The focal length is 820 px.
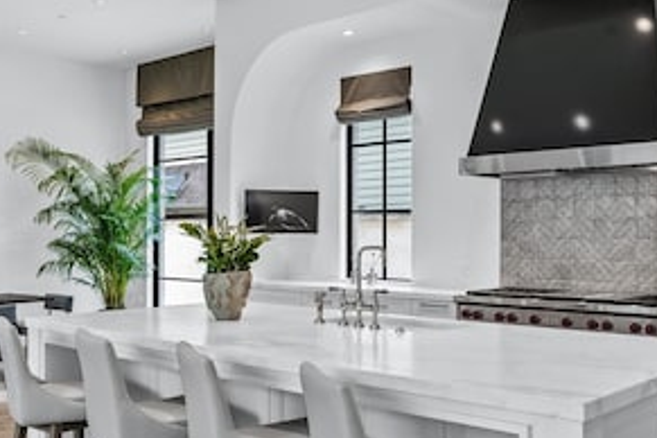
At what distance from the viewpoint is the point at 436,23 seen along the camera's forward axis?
643 centimetres

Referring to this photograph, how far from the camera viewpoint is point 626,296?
5036mm

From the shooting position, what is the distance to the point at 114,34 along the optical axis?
27.9ft

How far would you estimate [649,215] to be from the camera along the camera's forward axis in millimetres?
5259

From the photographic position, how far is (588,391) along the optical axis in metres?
2.08

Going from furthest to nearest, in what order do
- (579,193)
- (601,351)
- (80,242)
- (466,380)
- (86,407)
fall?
(80,242)
(579,193)
(86,407)
(601,351)
(466,380)

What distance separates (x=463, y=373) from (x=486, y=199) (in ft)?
13.0

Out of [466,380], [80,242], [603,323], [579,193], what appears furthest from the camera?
[80,242]

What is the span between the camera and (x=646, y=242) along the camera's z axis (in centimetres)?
525

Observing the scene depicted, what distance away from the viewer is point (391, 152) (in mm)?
7105

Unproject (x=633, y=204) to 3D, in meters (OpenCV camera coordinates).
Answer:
(2.00, -0.09, 5.33)

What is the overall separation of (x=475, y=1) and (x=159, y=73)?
15.5ft

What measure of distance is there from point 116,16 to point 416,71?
297 centimetres

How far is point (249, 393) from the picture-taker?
3.27 m

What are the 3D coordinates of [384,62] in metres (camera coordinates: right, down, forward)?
(0.49, -1.32, 7.00)

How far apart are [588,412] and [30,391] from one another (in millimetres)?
2450

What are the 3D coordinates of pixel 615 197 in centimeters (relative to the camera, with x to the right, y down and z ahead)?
(191, -14, 541)

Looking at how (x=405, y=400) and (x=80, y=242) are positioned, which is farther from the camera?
(x=80, y=242)

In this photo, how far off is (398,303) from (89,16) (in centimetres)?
416

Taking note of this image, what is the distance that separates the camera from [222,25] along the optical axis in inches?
282

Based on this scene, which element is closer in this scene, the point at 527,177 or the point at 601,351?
the point at 601,351

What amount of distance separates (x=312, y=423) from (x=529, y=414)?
0.60 metres

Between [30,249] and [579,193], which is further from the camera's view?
[30,249]
